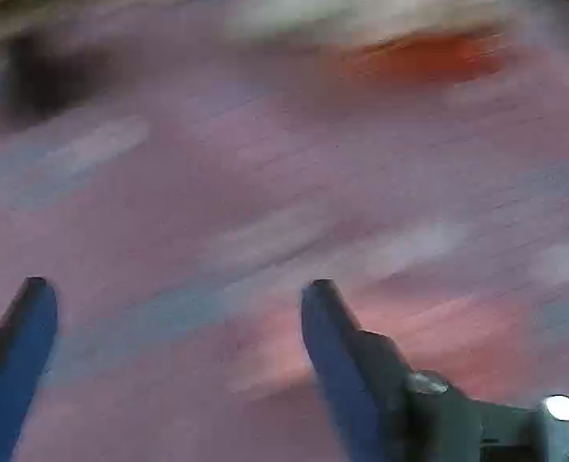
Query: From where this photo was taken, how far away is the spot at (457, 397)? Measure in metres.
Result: around 0.082m
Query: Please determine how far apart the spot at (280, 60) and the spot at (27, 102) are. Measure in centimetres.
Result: around 14.4cm
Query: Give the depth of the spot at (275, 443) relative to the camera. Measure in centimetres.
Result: around 16.0cm
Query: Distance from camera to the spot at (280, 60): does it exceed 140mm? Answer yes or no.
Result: yes
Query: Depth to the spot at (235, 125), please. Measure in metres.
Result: around 0.239m
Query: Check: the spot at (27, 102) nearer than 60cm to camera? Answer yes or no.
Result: yes
